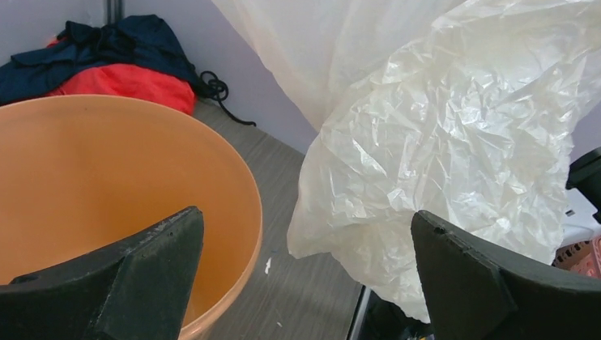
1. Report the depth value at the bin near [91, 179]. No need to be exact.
In camera coordinates, the bin near [91, 179] has a depth of 373 mm.
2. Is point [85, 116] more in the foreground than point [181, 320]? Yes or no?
No
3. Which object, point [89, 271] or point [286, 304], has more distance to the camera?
Out of point [89, 271] and point [286, 304], the one further from the camera is point [286, 304].
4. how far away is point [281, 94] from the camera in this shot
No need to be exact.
The z-distance from the camera to point [281, 94] is 743 mm.
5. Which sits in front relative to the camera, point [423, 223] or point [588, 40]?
Between point [423, 223] and point [588, 40], the lens is nearest to point [423, 223].
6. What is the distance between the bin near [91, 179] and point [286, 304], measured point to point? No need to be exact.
Going straight from the bin near [91, 179] to point [286, 304] covers 306 mm.
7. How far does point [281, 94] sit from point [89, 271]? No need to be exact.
The distance of point [89, 271] from point [281, 94] is about 688 mm.
